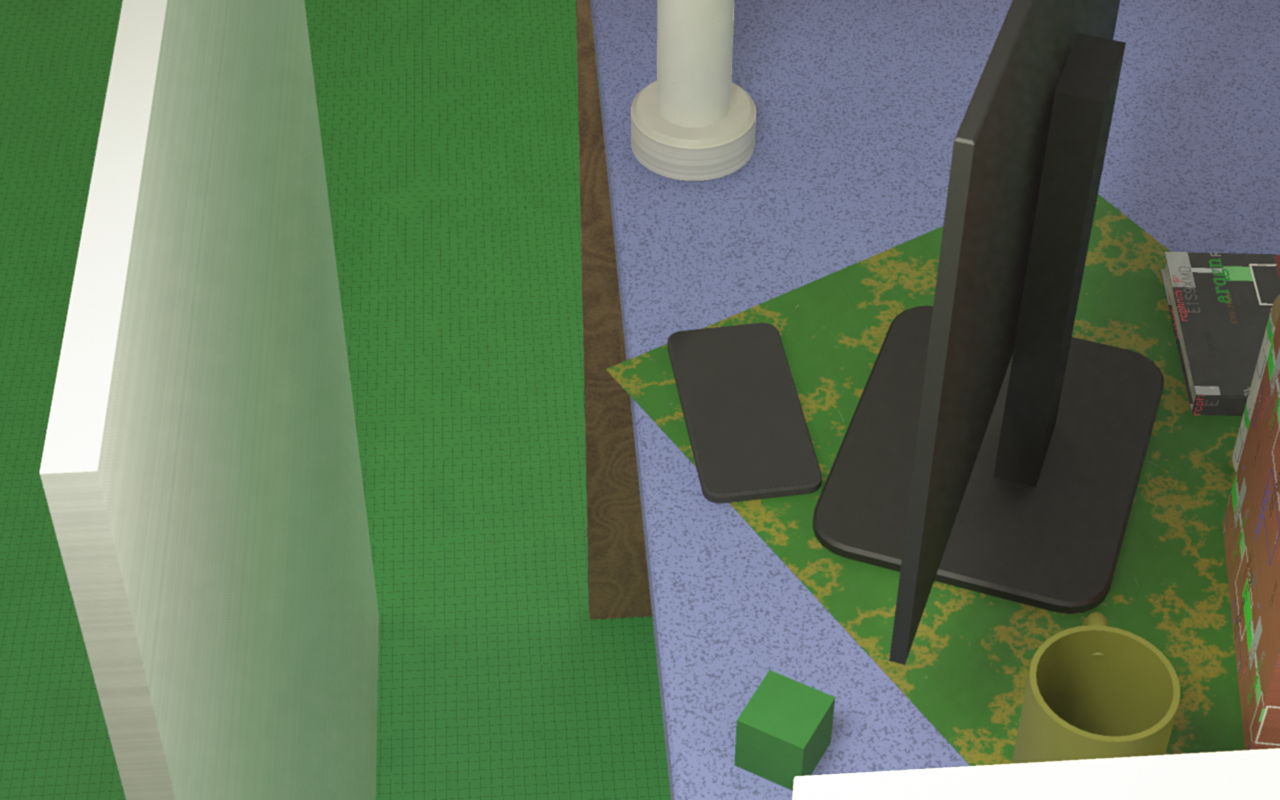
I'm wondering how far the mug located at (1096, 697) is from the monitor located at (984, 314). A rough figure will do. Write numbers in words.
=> Twenty-one centimetres.
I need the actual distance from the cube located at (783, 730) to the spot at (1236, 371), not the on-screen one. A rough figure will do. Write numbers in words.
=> Forty-one centimetres.
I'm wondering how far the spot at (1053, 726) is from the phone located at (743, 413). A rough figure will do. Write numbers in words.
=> Thirty-five centimetres.
